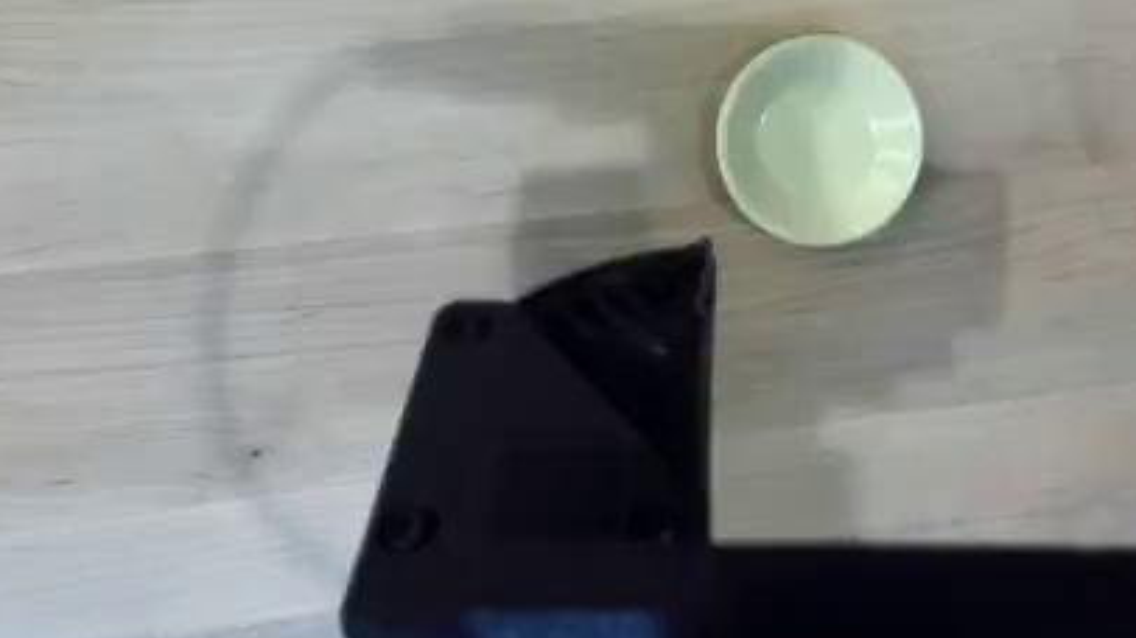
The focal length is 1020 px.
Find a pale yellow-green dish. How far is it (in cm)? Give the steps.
Position in the image: (818, 127)
Edges: (819, 34), (819, 244)
Apparent size = 244 − 34 = 210 px
True size ≈ 8.0 cm
Depth = focal length × true size ÷ apparent size = 1020 × 8.0 ÷ 210 = 38.9 cm
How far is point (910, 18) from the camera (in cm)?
40.0
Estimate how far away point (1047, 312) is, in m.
0.413
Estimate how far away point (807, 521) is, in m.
0.405
